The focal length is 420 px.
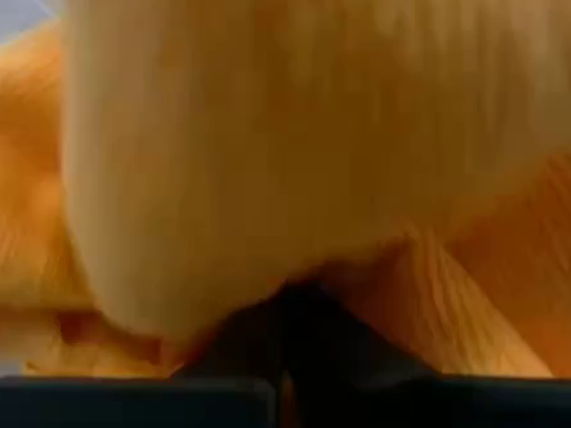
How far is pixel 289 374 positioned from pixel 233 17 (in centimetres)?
7.2

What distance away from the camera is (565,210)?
0.084 m

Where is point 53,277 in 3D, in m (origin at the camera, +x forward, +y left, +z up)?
(0.086, 0.051, -0.014)

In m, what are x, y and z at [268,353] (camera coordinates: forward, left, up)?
(0.065, 0.003, -0.022)

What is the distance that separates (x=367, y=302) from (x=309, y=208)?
23 mm

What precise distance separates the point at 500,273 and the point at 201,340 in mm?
62

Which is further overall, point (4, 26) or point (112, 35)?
point (4, 26)

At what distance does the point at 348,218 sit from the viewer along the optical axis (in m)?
0.079

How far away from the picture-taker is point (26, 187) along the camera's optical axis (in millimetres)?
90

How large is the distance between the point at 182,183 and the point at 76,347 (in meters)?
0.050

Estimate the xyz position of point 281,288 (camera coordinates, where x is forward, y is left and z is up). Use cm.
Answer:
(8.9, 0.1, -1.6)

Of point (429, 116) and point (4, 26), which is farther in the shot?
point (4, 26)

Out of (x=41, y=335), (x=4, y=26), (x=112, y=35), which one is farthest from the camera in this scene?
(x=4, y=26)

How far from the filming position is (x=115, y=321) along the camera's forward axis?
0.085 meters

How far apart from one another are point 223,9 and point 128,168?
32 millimetres

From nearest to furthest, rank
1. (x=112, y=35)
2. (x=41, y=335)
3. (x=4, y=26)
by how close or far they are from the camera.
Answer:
(x=112, y=35) < (x=41, y=335) < (x=4, y=26)

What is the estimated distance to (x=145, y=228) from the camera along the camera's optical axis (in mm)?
77

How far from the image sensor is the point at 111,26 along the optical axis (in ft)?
0.232

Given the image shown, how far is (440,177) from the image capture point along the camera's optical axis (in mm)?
77

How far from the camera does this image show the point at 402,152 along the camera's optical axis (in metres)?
0.076

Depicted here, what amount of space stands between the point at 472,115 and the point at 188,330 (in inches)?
2.62

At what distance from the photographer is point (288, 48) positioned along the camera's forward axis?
7.1cm

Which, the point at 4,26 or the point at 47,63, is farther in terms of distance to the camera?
the point at 4,26
